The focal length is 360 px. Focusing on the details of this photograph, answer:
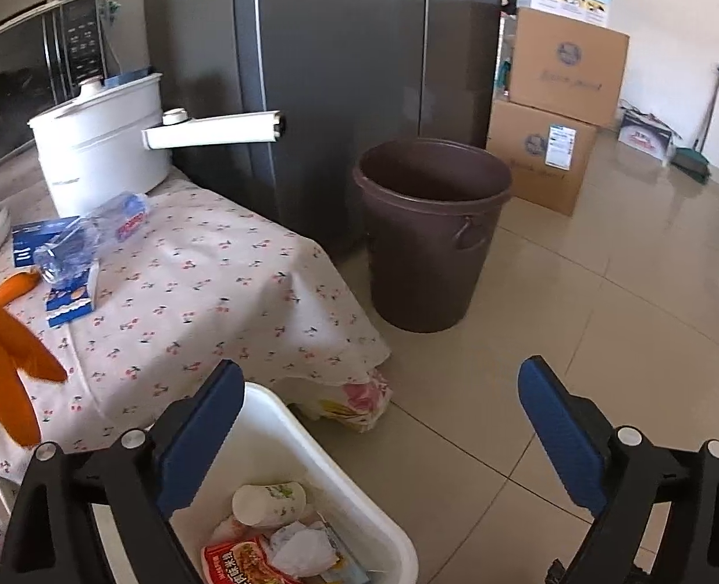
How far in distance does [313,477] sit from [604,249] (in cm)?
94.9

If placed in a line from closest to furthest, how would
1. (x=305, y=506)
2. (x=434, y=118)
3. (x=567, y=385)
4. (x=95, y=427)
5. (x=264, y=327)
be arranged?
1. (x=95, y=427)
2. (x=264, y=327)
3. (x=305, y=506)
4. (x=567, y=385)
5. (x=434, y=118)

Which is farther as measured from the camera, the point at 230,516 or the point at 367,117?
the point at 367,117

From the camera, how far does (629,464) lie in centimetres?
5.3

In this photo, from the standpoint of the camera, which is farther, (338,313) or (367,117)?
(367,117)

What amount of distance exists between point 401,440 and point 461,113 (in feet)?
2.73

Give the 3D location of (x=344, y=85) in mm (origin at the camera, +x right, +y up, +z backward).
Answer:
(-30, 354, -544)

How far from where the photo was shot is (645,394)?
51.0cm

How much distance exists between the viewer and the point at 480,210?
453 mm

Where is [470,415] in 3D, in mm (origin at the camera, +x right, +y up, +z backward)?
(176, -202, -534)

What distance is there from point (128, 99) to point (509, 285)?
0.80m

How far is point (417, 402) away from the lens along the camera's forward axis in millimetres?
558

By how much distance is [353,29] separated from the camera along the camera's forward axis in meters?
0.49

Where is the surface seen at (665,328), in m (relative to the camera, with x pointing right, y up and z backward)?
(0.716, -0.105, -0.615)

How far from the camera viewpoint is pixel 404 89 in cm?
66.1

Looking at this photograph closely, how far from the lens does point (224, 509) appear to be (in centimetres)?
37.2

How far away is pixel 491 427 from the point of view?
1.687 ft

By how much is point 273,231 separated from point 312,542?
35.1cm

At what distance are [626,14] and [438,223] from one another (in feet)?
7.65

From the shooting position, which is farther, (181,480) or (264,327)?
(264,327)

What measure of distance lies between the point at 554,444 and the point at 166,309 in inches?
11.67

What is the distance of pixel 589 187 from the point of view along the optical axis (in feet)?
3.68

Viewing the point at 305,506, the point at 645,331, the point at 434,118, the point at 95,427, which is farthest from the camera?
the point at 434,118
